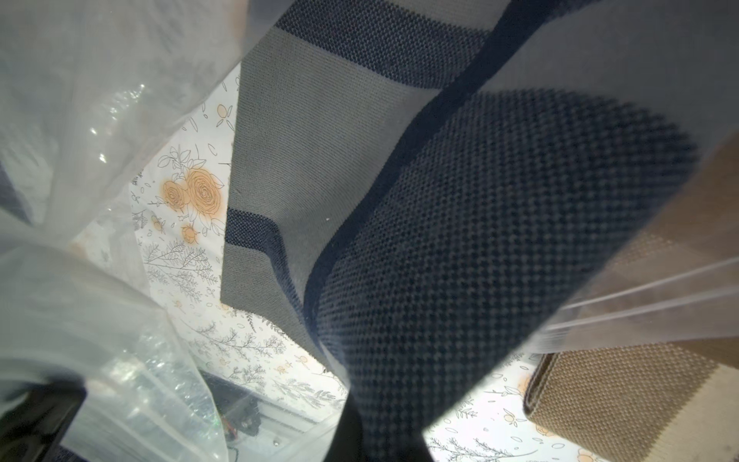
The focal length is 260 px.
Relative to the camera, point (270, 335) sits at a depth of eleven inches.
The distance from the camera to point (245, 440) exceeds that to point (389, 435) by thirteen inches.
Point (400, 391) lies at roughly three inches from the camera.
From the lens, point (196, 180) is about ten inches away.
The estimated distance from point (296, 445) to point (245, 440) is four inches.
